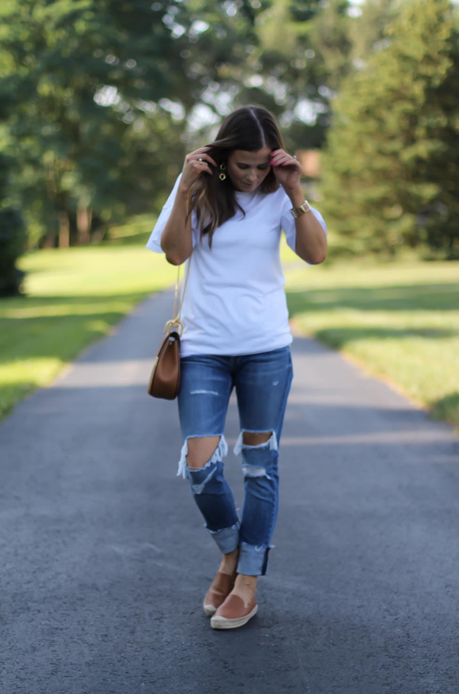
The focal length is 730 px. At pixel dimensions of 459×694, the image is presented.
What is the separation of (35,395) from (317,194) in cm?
2871

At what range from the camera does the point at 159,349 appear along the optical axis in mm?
2967

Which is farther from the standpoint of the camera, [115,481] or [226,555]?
[115,481]

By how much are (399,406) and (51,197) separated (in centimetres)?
5015

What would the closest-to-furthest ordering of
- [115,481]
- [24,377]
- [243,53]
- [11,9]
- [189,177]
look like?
1. [189,177]
2. [115,481]
3. [24,377]
4. [11,9]
5. [243,53]

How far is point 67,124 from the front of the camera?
169ft

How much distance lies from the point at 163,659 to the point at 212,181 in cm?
180

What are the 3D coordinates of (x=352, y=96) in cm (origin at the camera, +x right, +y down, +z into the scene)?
(532, -1085, 3150)

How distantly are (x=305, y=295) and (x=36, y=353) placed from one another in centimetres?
1073

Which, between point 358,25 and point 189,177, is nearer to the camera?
point 189,177

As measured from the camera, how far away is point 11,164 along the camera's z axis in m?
16.1

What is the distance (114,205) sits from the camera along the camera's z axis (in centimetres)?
5206

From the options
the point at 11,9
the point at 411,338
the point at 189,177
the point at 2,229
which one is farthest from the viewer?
the point at 11,9

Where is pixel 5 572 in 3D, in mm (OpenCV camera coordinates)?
(-1048, 1057, 3408)

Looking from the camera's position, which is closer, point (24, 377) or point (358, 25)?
point (24, 377)

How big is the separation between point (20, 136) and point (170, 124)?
1452cm

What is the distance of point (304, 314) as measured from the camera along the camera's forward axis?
15117 mm

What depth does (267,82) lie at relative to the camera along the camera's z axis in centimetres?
6125

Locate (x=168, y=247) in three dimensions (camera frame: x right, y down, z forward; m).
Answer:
(-0.23, -0.38, 2.82)

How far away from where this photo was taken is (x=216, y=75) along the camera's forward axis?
178 ft

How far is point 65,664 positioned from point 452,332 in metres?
9.93

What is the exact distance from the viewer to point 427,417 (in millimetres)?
6496

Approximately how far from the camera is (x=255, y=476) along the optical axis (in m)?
2.93
